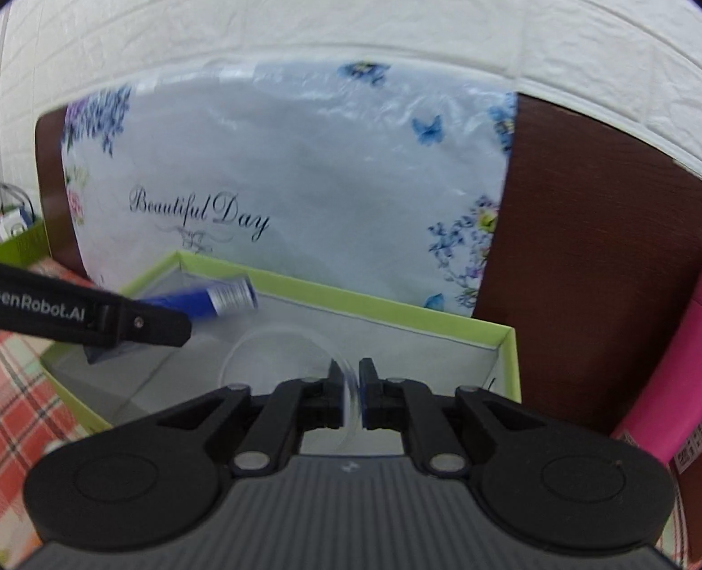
Prompt: Pixel (x=437, y=262) or pixel (x=511, y=170), which one's closer?
Response: pixel (x=511, y=170)

Prompt: Pixel (x=320, y=227) or pixel (x=511, y=372), which one's closer?
Response: pixel (x=511, y=372)

Prompt: Pixel (x=561, y=372) or pixel (x=625, y=236), which one's closer?
Response: pixel (x=625, y=236)

Prompt: depth of pixel (x=411, y=340)
In centimetres, please. Leave out the unit.
Response: 23.1

Prompt: Give an estimate of the distance between pixel (x=437, y=262) and pixel (x=625, y=236). In centimetres, please. Leave out the unit.
Response: 13.5

Prompt: How much is the distance from pixel (x=511, y=170) to pixel (x=320, y=227), in centimetres? Leave out the unit.
Response: 13.1

